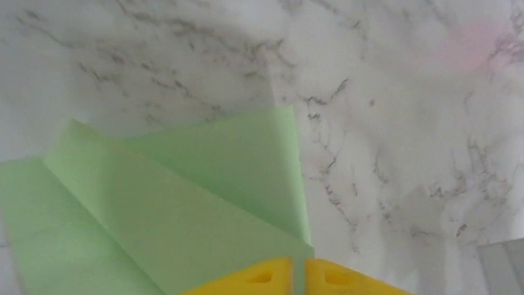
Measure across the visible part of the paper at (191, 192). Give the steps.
True size ≈ 9.9 cm
Edge pixels: (22, 277), (296, 141)
Apparent size = √((296 - 22)² + (277 - 141)²) = 306 px
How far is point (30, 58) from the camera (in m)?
0.095
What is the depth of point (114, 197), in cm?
10.7
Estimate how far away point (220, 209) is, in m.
0.127
